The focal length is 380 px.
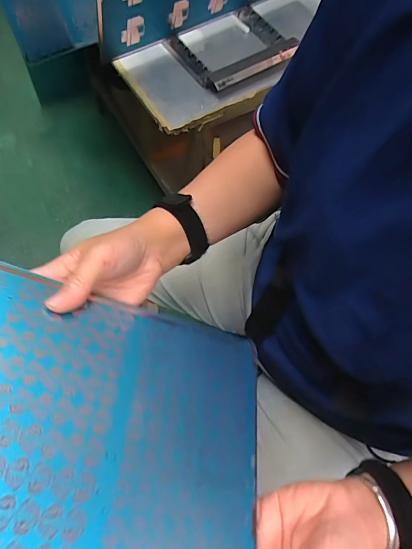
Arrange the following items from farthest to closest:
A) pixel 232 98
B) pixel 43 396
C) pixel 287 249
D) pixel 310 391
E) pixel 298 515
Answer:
pixel 232 98
pixel 310 391
pixel 287 249
pixel 298 515
pixel 43 396

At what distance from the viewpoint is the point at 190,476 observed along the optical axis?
264 mm

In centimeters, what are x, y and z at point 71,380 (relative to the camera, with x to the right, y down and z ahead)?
(-9.3, 7.4, 26.6)

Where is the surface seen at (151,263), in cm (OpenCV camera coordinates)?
(-4.9, -1.0, 34.6)

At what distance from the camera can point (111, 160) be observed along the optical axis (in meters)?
1.246

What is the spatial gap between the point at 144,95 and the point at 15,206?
2.091 ft

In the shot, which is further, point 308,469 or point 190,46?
point 190,46

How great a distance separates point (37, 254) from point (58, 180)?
0.255m

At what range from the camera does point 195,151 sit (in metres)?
1.074

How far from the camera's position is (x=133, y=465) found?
9.89 inches

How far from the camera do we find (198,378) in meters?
0.301

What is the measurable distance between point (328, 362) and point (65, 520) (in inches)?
9.46

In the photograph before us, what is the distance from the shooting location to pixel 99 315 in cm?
30.4

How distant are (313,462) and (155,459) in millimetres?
284

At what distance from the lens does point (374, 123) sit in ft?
0.757

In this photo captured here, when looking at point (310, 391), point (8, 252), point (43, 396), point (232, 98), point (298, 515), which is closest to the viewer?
point (43, 396)

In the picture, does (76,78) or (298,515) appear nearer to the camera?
(298,515)

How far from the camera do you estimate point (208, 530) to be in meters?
0.248

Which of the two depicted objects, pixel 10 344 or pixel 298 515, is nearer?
pixel 10 344

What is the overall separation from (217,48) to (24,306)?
639mm

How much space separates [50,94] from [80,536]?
4.101 ft

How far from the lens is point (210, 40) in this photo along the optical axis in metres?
0.716

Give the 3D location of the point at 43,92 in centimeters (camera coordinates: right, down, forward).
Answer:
(-49.2, -55.1, 115.4)
